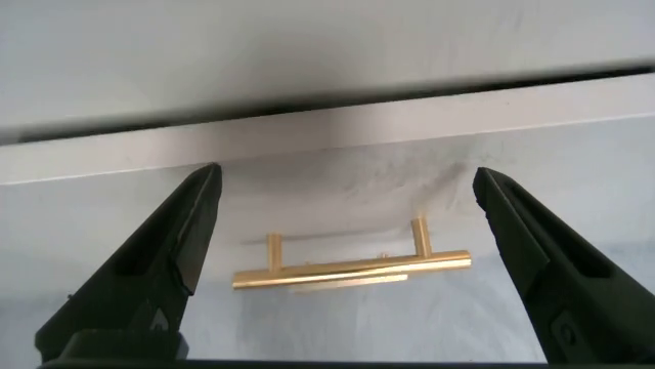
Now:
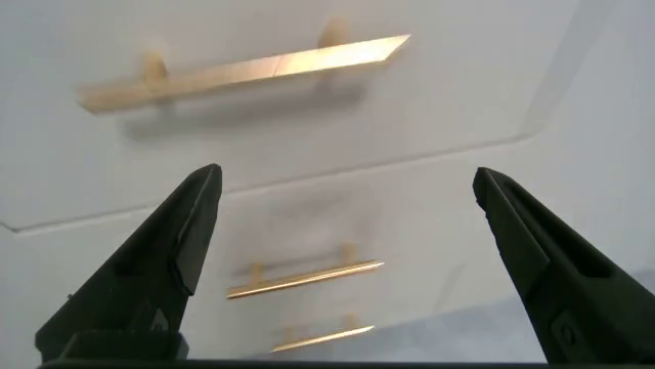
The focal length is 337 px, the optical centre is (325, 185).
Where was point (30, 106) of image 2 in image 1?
out of view
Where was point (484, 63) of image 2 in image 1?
out of view
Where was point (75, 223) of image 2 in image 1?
out of view
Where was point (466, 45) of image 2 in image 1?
out of view
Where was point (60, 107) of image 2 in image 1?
out of view
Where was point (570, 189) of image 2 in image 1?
out of view
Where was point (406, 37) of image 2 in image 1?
out of view
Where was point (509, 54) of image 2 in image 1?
out of view
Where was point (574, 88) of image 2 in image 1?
out of view
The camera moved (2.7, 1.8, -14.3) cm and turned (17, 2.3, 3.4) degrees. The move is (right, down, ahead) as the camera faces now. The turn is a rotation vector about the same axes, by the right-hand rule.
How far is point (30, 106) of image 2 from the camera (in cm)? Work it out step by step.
Same point in image 1: out of view, so can't triangulate
Estimated depth: about 18.5 cm
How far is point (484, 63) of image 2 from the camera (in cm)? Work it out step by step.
Same point in image 1: out of view, so can't triangulate
Estimated depth: about 23.1 cm
